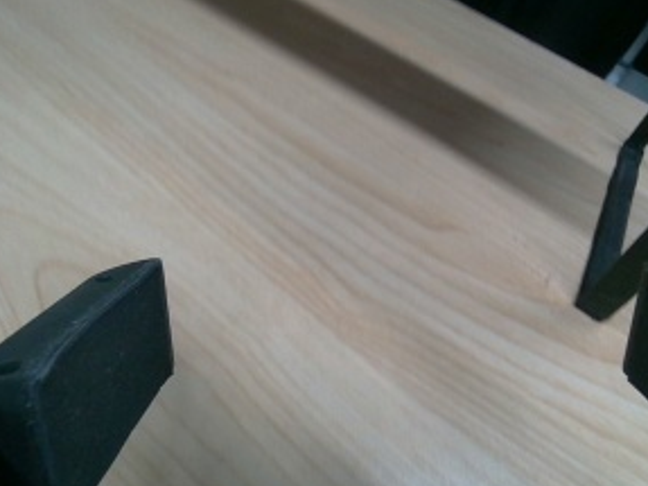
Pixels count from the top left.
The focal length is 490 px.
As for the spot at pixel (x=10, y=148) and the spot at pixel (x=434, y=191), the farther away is the spot at pixel (x=434, y=191).
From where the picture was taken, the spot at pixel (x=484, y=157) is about 21 centimetres away.
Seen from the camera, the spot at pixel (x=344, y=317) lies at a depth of 13 centimetres.
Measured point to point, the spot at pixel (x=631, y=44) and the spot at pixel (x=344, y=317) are 161 centimetres apart.
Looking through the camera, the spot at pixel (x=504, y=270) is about 16 centimetres away.
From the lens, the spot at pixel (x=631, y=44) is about 135 centimetres away.
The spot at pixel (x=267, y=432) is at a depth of 10 centimetres.
